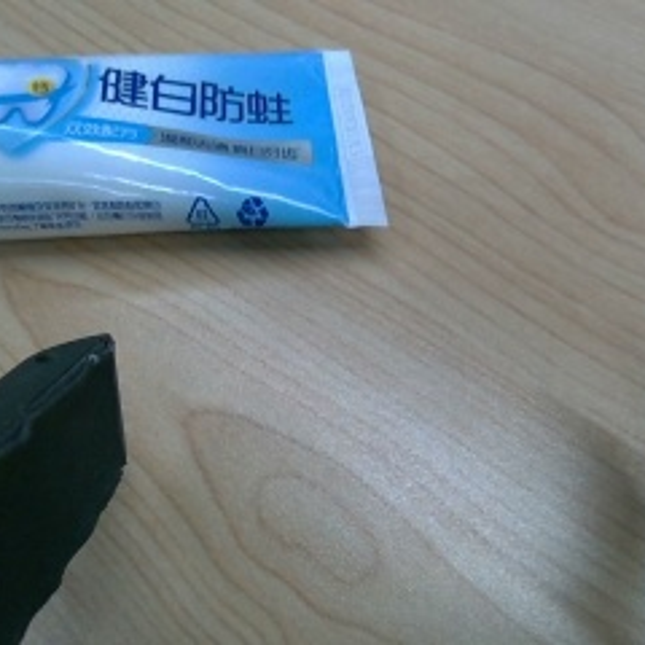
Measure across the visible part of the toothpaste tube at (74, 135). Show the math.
Actual size ≈ 4.0 cm
Endpoints: (71, 57), (79, 234)
Apparent size = √((79 − 71)² + (234 − 57)²) = 177 px
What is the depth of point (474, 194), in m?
0.141
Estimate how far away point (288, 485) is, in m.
0.108
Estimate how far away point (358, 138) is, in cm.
13.7
